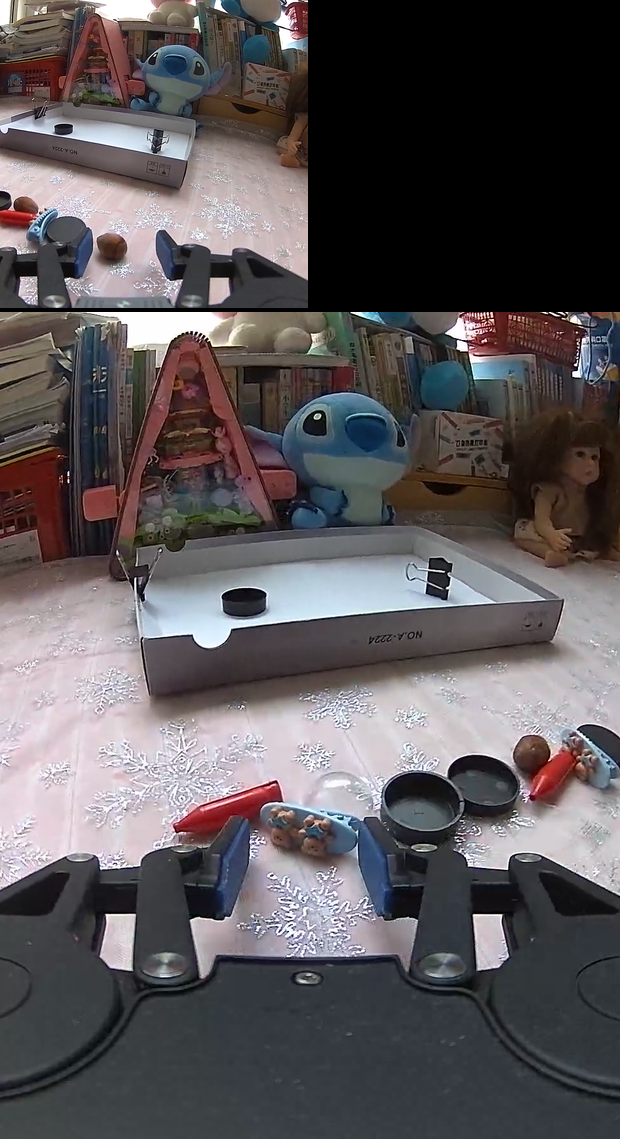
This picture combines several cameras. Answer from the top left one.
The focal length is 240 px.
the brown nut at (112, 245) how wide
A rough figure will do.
Around 22 mm, I'd say.
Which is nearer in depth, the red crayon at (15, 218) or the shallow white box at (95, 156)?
The red crayon is in front.
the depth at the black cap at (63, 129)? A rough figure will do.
I'd say 400 mm.
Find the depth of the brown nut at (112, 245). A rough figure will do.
Roughly 170 mm from the viewpoint.
